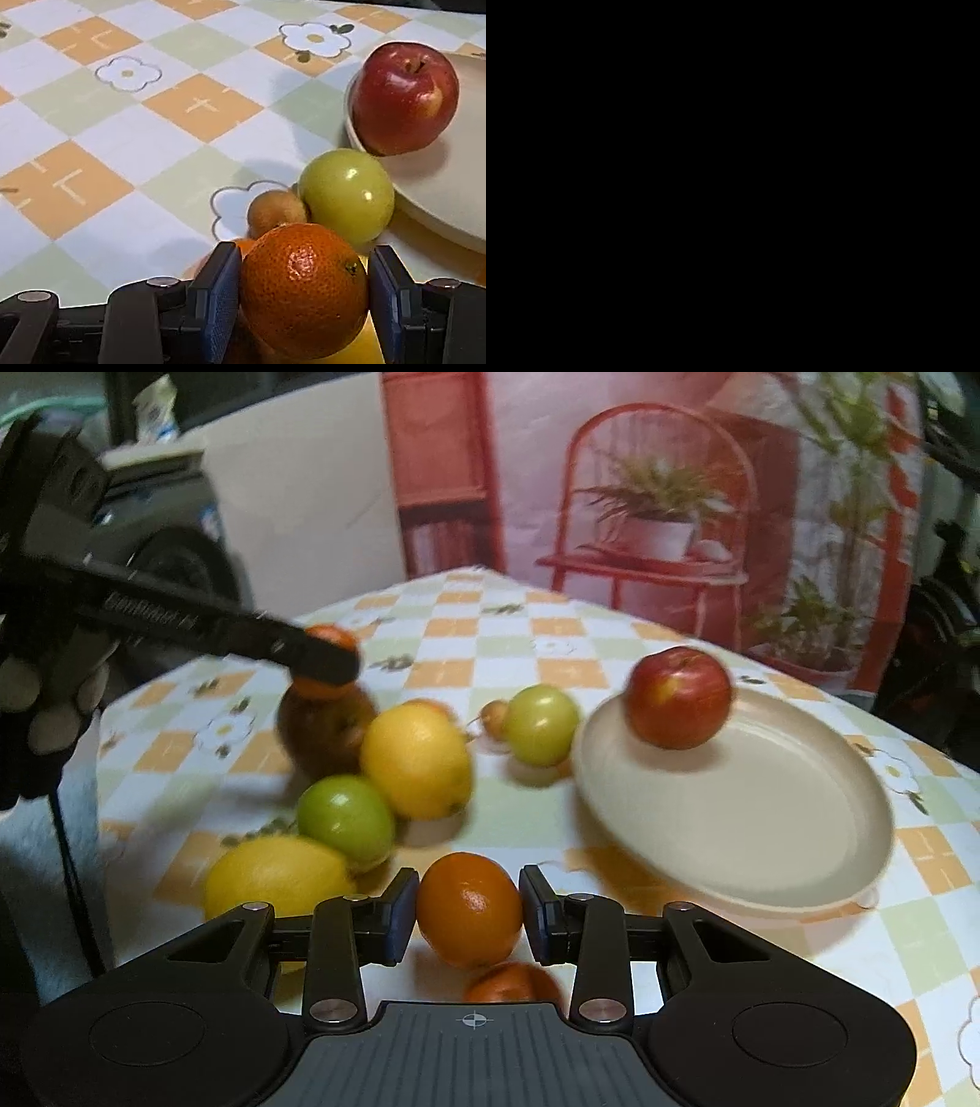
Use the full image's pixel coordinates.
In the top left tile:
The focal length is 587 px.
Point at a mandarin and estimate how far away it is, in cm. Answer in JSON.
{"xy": [306, 289], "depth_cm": 13.3}
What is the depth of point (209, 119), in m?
0.35
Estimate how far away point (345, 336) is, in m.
0.14
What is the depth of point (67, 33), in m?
0.40
